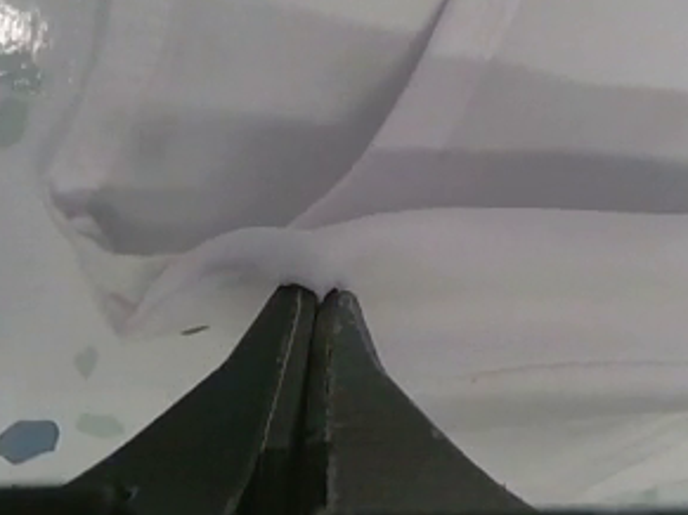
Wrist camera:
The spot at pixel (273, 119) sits 20 cm from the camera.
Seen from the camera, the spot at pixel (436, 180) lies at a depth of 21 cm.
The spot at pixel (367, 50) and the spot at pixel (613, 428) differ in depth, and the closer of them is the spot at pixel (367, 50).
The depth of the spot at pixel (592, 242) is 22 cm.
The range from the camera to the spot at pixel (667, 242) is 23 cm.
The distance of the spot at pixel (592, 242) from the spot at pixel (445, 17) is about 7 cm.
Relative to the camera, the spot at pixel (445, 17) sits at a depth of 19 cm.
